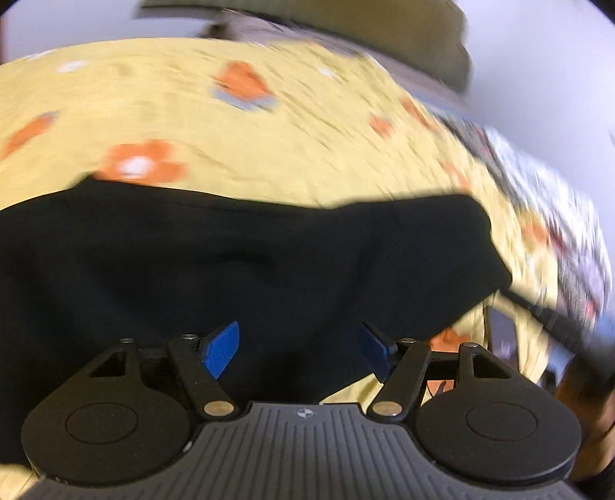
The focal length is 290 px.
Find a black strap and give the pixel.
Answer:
[546,315]

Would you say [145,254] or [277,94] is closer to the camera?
[145,254]

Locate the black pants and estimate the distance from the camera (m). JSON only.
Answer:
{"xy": [231, 262], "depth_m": 0.222}

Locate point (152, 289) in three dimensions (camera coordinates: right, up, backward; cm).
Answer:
(-11.4, -2.2, -19.3)

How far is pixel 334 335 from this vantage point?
8.62 inches

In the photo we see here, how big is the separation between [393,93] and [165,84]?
0.70 m

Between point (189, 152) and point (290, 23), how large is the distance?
1.20m

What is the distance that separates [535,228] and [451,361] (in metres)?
0.75

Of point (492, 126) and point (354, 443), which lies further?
point (492, 126)

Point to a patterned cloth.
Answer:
(557, 231)

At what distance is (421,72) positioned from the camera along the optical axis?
1449 millimetres

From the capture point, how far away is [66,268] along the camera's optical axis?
17.0cm

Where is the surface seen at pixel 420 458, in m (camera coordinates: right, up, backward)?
(0.023, -0.039, -0.043)

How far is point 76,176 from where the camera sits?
0.22 metres

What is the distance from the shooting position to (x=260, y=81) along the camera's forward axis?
0.46m

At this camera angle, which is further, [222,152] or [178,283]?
[222,152]

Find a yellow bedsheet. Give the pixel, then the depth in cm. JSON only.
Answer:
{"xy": [308, 135], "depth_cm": 40.2}

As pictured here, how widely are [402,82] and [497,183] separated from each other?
63.5cm

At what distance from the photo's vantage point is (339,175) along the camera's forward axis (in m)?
0.37

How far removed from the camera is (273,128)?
1.248 ft

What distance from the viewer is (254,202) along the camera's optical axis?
0.868ft
